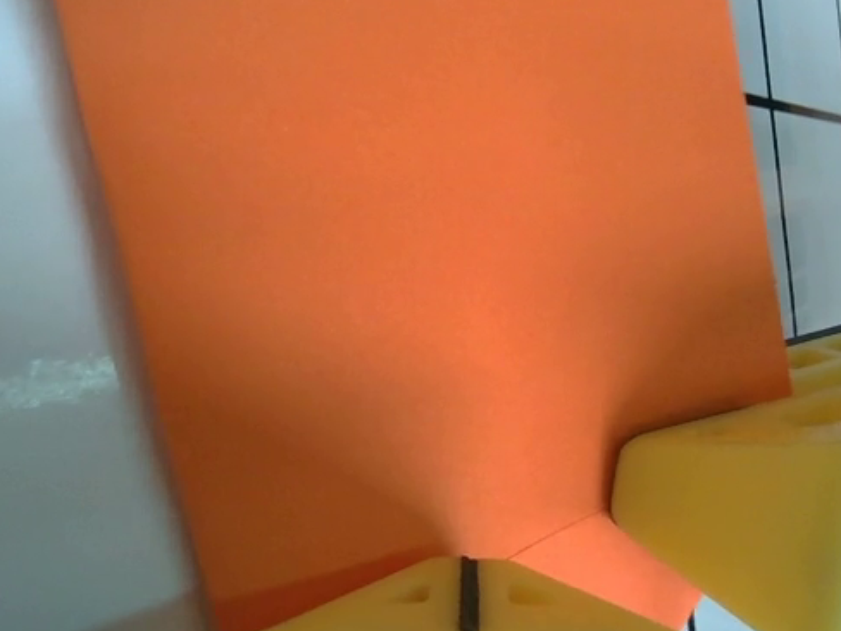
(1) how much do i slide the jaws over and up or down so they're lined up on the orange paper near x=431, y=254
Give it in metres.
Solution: left by 0.006 m, up by 0.041 m
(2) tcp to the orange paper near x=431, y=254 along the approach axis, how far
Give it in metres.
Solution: 0.021 m
